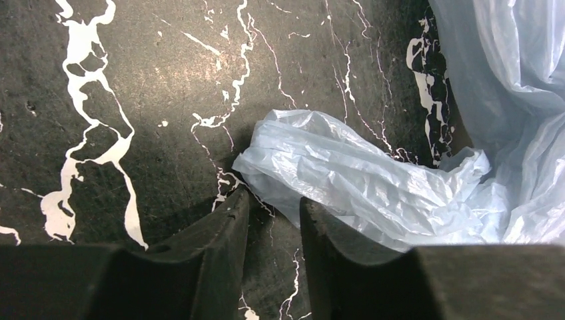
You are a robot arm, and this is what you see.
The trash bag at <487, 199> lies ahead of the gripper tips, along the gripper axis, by 10 mm.
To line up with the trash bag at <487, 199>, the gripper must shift right.
